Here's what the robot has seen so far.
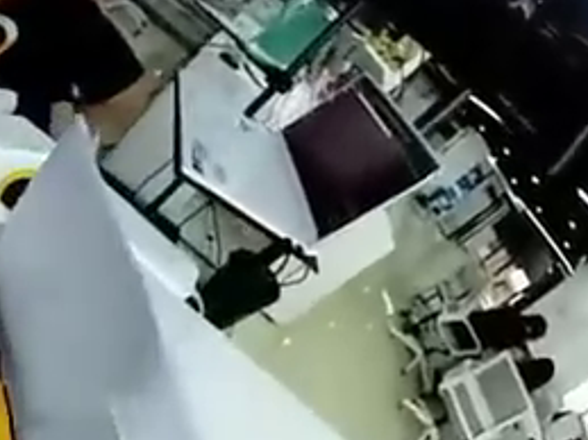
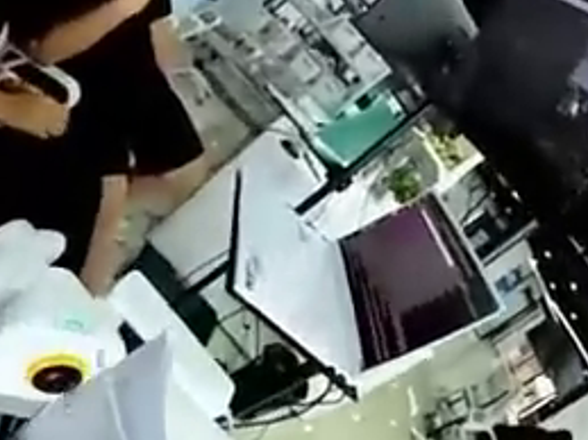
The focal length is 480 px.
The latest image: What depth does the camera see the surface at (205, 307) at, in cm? In camera coordinates, the surface at (205, 307) has a depth of 193 centimeters.
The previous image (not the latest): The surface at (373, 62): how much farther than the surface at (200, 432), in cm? The front-to-back separation from the surface at (200, 432) back to the surface at (373, 62) is 286 centimeters.
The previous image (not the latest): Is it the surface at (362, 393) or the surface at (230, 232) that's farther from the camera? Of the surface at (362, 393) and the surface at (230, 232), the one farther from the camera is the surface at (362, 393).
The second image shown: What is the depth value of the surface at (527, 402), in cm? The range from the camera to the surface at (527, 402) is 374 centimeters.
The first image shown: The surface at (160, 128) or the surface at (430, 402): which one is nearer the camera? Between the surface at (160, 128) and the surface at (430, 402), the one that comes first in depth is the surface at (160, 128).
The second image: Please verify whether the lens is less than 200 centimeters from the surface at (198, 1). No
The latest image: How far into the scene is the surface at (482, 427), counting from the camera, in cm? The estimated depth of the surface at (482, 427) from the camera is 320 centimeters.
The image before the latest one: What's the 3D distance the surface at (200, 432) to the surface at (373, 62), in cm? A straight line from the surface at (200, 432) to the surface at (373, 62) would be 326 centimeters long.
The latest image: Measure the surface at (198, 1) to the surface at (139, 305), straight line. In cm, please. Measured in 3D, the distance from the surface at (198, 1) to the surface at (139, 305) is 365 centimeters.
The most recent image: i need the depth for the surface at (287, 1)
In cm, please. The distance from the camera to the surface at (287, 1) is 474 centimeters.
